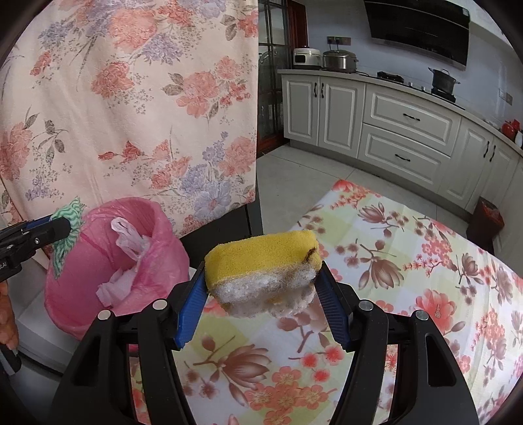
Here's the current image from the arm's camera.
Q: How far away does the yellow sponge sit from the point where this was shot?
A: From where the picture was taken, the yellow sponge is about 9.4 cm away.
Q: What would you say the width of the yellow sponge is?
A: In reality, the yellow sponge is 5.8 cm wide.
